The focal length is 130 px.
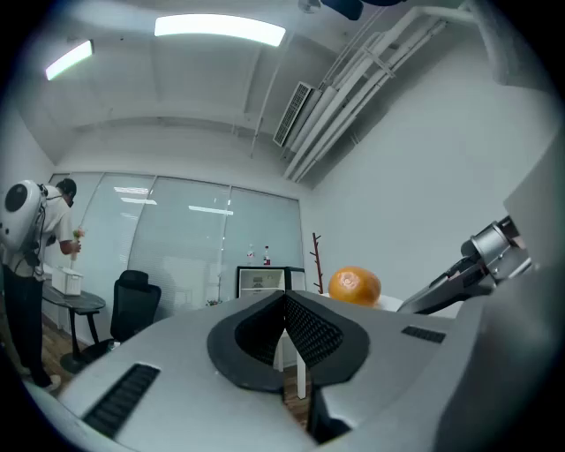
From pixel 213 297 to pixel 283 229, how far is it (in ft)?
3.997

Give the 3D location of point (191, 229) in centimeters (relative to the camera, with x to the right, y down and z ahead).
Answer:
(-107.9, 4.4, 137.1)

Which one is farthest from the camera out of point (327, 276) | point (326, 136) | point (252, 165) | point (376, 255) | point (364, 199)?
point (252, 165)

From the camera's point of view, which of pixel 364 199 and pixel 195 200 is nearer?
pixel 364 199

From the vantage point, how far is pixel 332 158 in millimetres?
1864

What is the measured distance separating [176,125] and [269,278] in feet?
9.984

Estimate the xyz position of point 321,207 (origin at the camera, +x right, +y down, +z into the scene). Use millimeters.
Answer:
(589, -284, 2010)

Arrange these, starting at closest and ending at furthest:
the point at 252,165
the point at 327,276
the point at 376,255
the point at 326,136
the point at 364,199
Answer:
the point at 376,255, the point at 364,199, the point at 326,136, the point at 327,276, the point at 252,165

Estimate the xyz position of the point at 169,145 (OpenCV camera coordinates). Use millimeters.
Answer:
(-1842, -1290, 1550)

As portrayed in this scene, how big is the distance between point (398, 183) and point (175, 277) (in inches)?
93.66

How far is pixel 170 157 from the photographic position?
1.514 m

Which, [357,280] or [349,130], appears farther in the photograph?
[349,130]

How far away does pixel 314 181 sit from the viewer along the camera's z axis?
7.457ft

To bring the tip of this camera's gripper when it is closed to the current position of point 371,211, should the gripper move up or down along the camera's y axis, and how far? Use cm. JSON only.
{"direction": "up", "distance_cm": 19.5}

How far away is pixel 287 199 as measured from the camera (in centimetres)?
205.9

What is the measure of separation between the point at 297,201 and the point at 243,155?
119.6 cm

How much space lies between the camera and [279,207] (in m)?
1.953

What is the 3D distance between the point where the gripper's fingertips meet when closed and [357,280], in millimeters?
106

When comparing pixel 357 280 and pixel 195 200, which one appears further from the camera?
pixel 195 200

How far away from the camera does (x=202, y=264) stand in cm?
129.9

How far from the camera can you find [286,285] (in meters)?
1.044

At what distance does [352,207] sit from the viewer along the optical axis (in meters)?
1.448

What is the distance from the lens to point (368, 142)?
125.0 centimetres

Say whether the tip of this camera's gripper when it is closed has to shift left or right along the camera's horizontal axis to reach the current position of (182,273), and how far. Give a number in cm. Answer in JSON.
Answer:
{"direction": "left", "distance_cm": 109.3}

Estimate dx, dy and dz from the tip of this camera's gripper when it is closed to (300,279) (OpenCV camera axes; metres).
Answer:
(0.162, 0.494, 1.173)

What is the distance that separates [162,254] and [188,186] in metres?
0.914

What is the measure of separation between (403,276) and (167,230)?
2375 millimetres
